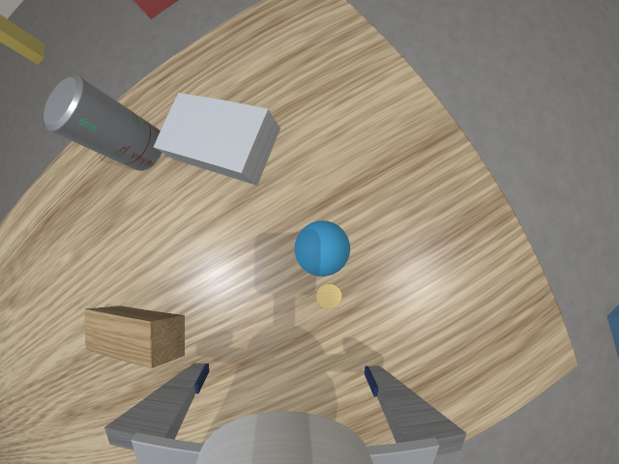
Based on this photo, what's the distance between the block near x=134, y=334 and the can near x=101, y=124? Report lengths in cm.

18.5 cm.

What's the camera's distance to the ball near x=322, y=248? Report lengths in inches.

9.2 in.

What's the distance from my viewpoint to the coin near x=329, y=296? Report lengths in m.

0.271 m.

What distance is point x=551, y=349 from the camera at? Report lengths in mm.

229 mm.

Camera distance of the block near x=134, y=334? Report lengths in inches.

9.5 in.

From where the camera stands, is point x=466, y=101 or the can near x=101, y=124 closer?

The can near x=101, y=124.

